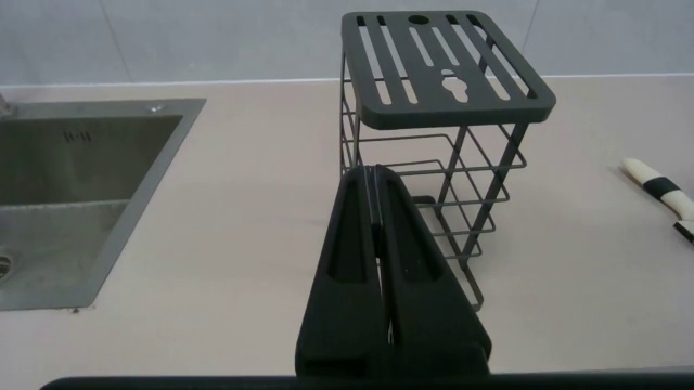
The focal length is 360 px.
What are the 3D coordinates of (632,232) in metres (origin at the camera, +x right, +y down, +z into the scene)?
(0.318, 0.034, 0.389)

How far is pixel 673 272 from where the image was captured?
349 millimetres

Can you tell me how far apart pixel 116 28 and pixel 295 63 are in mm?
307

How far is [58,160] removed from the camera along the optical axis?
1.917 ft

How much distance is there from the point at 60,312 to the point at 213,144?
27.4cm

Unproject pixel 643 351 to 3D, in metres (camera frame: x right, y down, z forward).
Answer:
(0.246, 0.124, 0.290)

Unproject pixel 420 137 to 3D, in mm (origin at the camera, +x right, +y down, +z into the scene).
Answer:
(108, -93, 515)

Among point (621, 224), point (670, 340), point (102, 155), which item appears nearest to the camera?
point (670, 340)

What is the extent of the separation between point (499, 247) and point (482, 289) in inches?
2.43

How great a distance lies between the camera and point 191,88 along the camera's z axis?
644mm

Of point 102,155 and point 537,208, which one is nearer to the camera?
point 537,208

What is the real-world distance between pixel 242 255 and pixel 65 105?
1.576ft

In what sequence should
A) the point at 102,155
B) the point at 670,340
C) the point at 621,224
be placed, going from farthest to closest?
the point at 102,155 > the point at 621,224 > the point at 670,340

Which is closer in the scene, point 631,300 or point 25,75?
point 631,300

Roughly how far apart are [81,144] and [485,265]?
0.632 meters

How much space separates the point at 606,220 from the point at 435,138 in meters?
0.239

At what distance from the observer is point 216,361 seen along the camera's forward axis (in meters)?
0.279

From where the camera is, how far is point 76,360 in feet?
0.911

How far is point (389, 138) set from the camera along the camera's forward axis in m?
0.509

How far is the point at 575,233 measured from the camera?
0.387 m

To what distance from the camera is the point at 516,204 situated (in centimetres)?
42.1

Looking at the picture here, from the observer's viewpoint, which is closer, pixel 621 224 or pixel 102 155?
pixel 621 224

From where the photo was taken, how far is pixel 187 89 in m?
0.644
